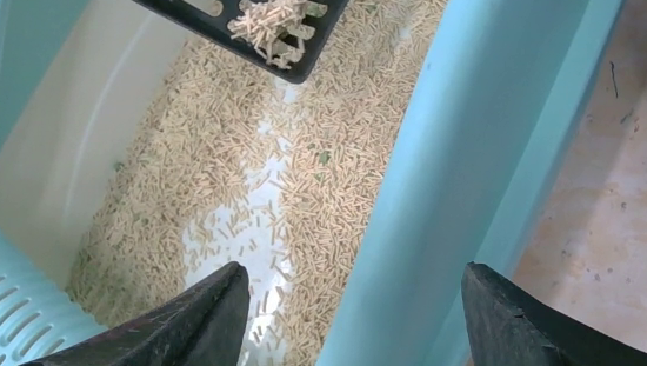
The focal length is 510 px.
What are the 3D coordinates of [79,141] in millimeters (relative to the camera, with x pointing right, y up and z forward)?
(-180, 30, 396)

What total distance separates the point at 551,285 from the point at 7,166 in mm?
341

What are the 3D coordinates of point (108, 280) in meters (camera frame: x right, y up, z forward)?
(-0.161, -0.074, 0.397)

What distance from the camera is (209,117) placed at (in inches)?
15.78

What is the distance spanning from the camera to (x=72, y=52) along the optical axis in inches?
14.65

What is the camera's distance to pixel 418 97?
0.556 feet

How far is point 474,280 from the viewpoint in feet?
0.430

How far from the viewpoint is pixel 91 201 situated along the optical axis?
1.354 feet

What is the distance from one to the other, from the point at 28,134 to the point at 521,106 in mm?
315

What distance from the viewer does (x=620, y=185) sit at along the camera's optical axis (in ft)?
0.870

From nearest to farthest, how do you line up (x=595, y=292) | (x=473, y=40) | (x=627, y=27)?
(x=473, y=40) → (x=595, y=292) → (x=627, y=27)

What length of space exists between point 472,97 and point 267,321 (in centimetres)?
21.9

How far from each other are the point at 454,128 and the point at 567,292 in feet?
0.476

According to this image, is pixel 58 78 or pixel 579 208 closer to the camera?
pixel 579 208

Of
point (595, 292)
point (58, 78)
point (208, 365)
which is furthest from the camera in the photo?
point (58, 78)

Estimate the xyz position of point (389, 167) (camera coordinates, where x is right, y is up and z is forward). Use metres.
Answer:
(0.023, 0.005, 0.174)

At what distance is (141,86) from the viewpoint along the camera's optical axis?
1.383 ft

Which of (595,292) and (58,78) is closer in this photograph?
(595,292)

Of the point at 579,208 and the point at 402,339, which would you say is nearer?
the point at 402,339

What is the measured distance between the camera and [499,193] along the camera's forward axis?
0.210 m

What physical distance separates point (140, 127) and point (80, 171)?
0.182 feet

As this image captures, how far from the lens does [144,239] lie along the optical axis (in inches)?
15.56

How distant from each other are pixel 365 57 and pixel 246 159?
0.113 meters
